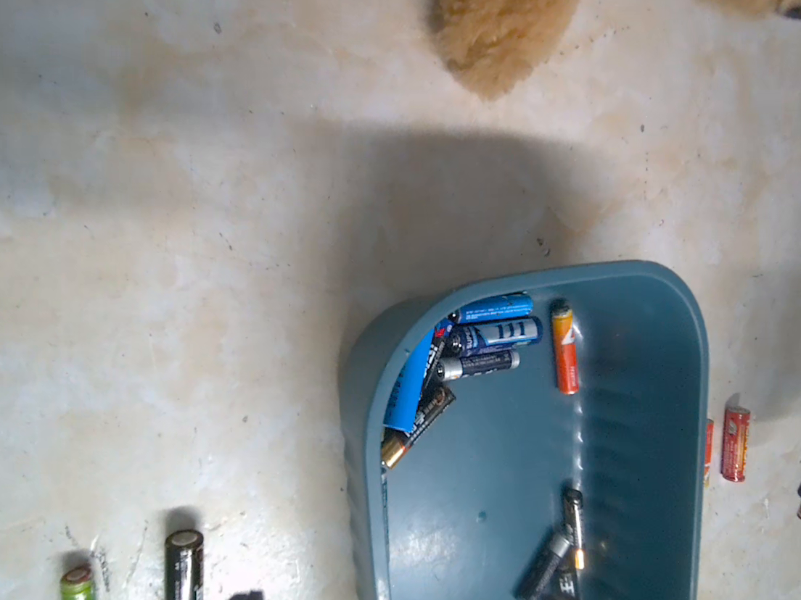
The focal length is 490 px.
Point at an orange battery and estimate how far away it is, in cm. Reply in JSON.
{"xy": [565, 331], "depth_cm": 25.0}
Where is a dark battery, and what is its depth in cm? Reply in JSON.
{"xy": [183, 543], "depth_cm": 18.4}
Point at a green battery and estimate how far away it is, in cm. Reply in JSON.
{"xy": [77, 585], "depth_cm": 17.2}
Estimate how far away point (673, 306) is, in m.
0.208
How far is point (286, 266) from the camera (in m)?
0.196
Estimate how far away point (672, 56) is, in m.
0.271
